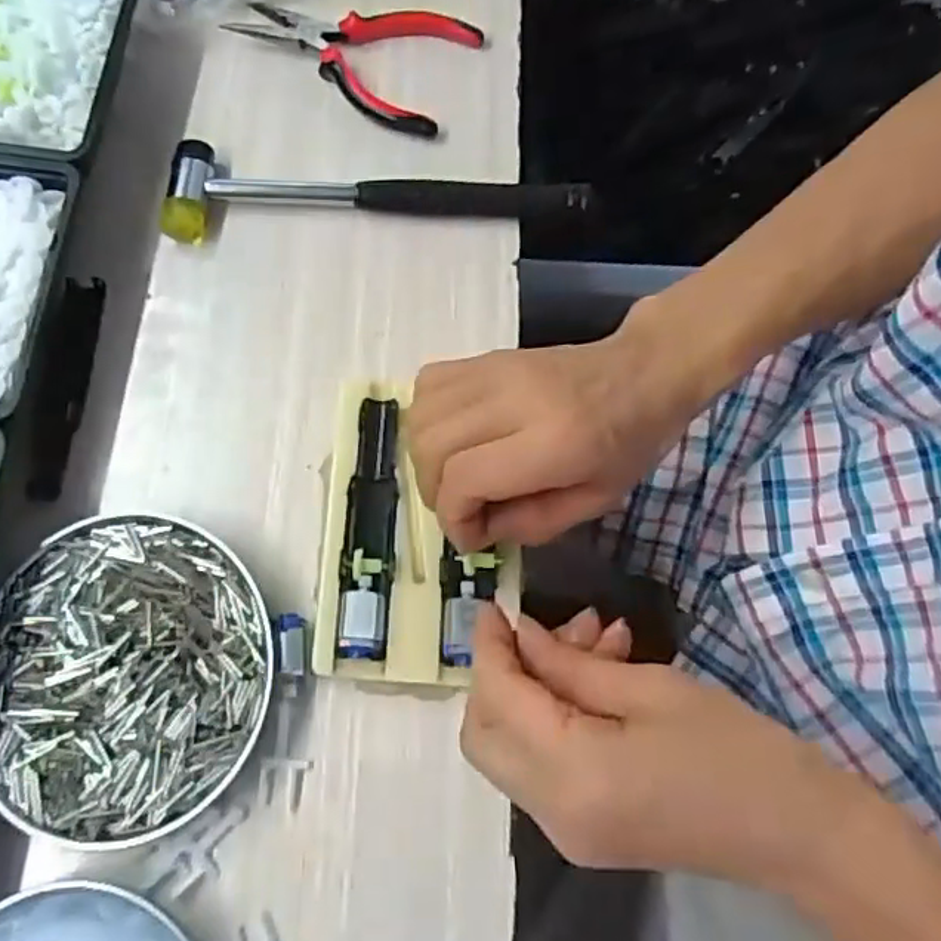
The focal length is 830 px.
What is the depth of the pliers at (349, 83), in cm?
51.1
